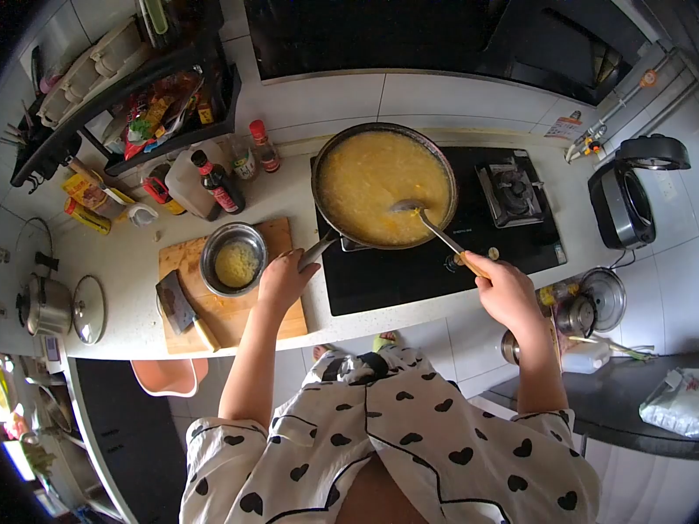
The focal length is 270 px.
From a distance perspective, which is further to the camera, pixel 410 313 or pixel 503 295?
pixel 410 313

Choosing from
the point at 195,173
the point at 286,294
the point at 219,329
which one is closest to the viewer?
the point at 286,294

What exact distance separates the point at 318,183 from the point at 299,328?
1.076 ft

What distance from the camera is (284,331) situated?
1.955ft

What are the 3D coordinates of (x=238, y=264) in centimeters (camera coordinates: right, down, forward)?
(-27.7, 0.8, 63.1)

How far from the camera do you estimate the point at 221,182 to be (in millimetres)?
549

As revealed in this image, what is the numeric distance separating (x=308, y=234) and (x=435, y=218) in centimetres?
31.3

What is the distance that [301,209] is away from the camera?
687 mm

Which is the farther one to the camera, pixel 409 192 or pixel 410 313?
pixel 410 313

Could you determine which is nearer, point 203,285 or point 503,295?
point 503,295

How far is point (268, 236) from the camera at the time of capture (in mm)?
669

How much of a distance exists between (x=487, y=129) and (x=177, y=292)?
1.043 metres

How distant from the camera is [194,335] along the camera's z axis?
566 mm

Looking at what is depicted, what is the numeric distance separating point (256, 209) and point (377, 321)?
0.431 meters

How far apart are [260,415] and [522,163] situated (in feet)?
3.207

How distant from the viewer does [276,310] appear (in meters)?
0.374

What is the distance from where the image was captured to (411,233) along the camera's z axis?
0.522 meters

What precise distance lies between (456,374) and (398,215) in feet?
3.627

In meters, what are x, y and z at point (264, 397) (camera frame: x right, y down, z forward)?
(-0.124, 0.194, 0.337)

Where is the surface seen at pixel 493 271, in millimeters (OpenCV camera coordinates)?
(192, 14, 324)

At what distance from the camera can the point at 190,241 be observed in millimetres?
640

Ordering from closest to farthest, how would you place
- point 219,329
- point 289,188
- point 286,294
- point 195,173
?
point 286,294, point 195,173, point 219,329, point 289,188

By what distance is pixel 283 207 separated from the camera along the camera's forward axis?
2.272 ft
